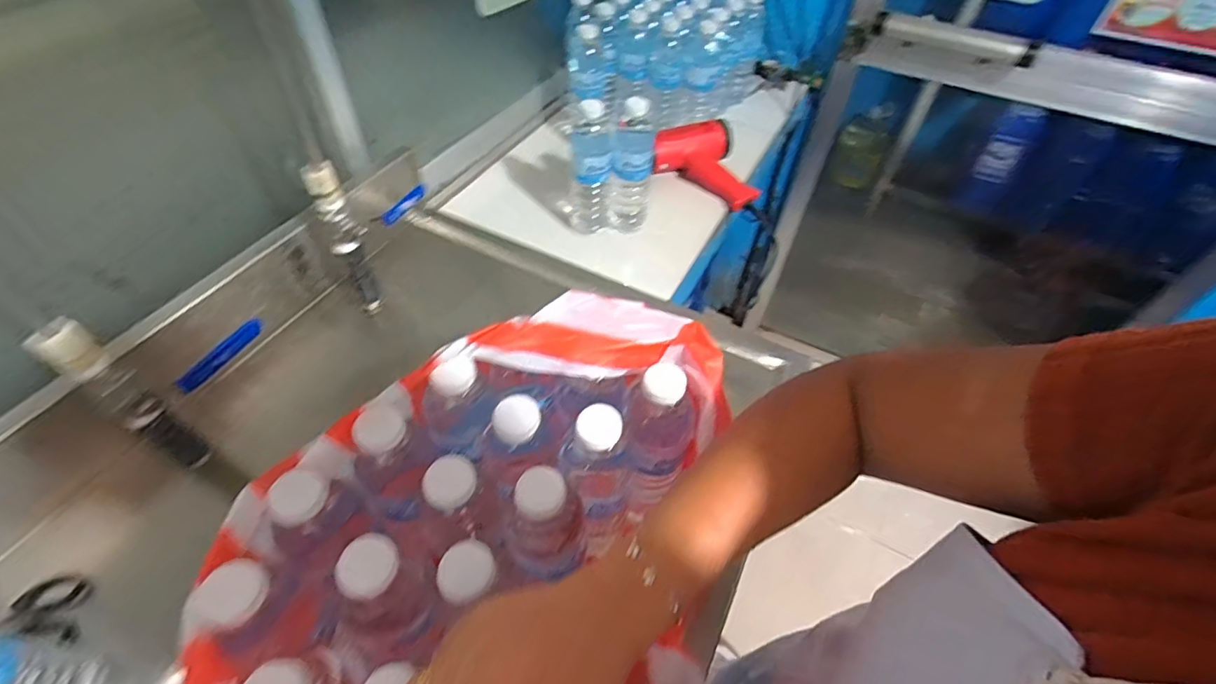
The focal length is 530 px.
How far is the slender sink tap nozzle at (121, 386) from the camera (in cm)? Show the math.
Edges: (40, 328), (209, 458)
True size ≈ 18.8 cm
Size in the image = √((209 - 40)² + (458 - 328)²) = 213 px
Depth = focal length × true size / size in the image = 530 × 18.8 / 213 = 46.8 cm
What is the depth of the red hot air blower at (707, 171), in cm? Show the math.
Edges: (655, 139), (760, 191)
True size ≈ 20.5 cm
Size in the image = √((760 - 655)² + (191 - 139)²) = 117 px
Depth = focal length × true size / size in the image = 530 × 20.5 / 117 = 92.9 cm
